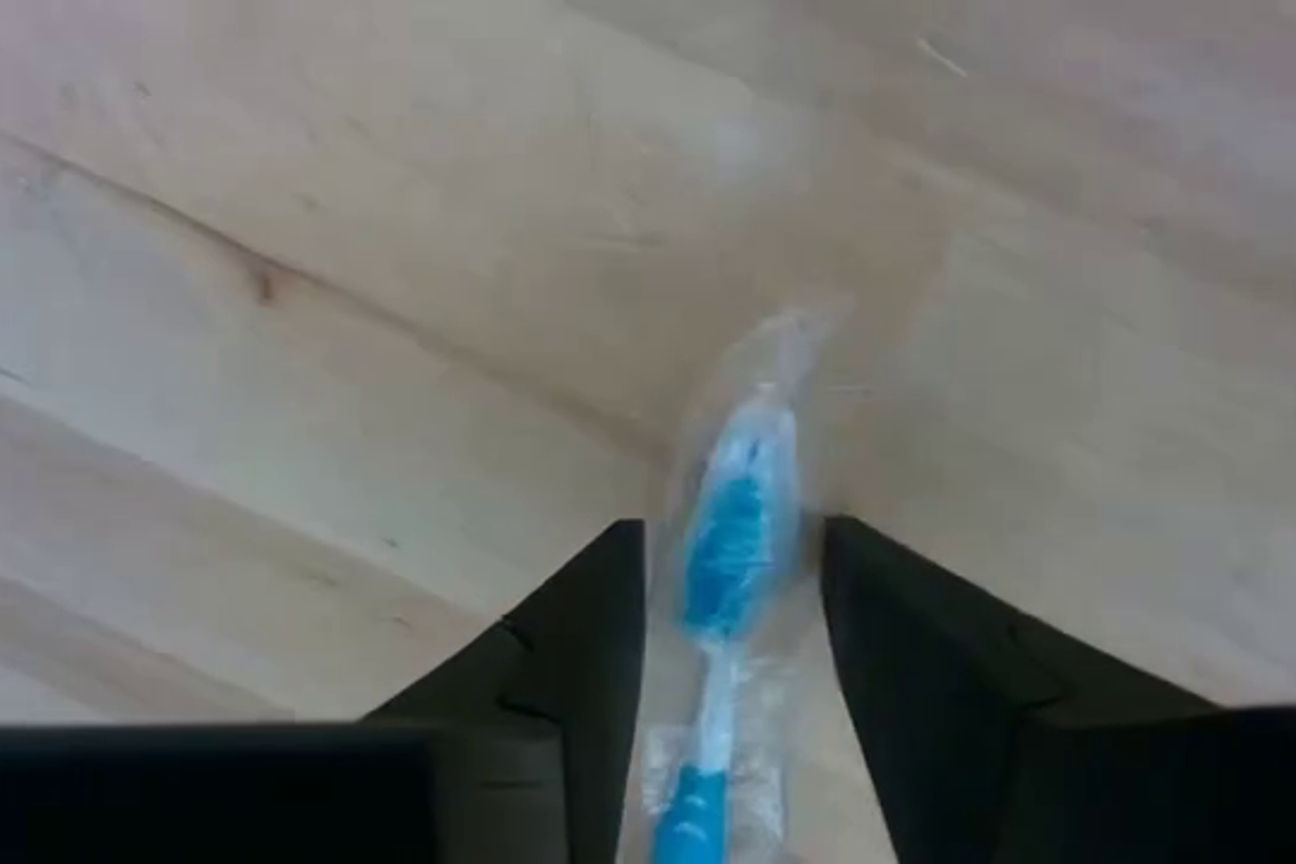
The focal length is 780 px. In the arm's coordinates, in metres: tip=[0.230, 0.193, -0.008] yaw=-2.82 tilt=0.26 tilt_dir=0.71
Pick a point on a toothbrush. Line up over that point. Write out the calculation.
Toothbrush: at (740, 548)
Where the gripper would land: (751, 559)
Gap right in the image ≈ -0.001 m
Gap up in the image ≈ 0.004 m
Image right, in the arm's axes = (cos(yaw), sin(yaw)) = (cos(-2.82), sin(-2.82)) = (-0.949, -0.316)
Image up, in the arm's axes = (-sin(yaw), cos(yaw)) = (0.316, -0.949)
Move = gap right × image right + gap up × image up = -0.001 × (-0.949, -0.316) + 0.004 × (0.316, -0.949) = (0.002, -0.003) m
Target = tip + move = (0.230, 0.193) + (0.002, -0.003) = (0.232, 0.190) m
Distance to move = √(0.002² + (-0.003)²) = 0.004 m
Lined up before the move (within 0.02 m)? 0.004 < 0.02, so yes
